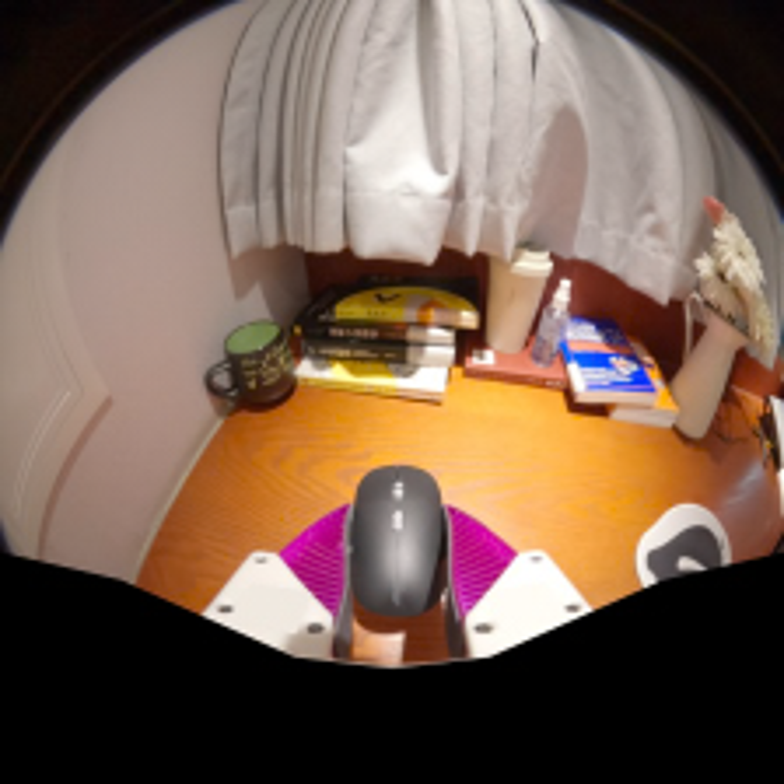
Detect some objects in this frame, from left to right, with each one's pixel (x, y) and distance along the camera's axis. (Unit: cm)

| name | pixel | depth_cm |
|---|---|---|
| dark green mug | [260, 362] | 35.1 |
| book | [309, 330] | 44.0 |
| book | [351, 376] | 41.9 |
| book | [414, 355] | 41.2 |
| book | [414, 302] | 43.0 |
| book | [463, 285] | 47.7 |
| book | [484, 362] | 43.5 |
| white tumbler | [516, 285] | 36.8 |
| clear spray bottle | [554, 320] | 37.2 |
| book | [600, 358] | 39.3 |

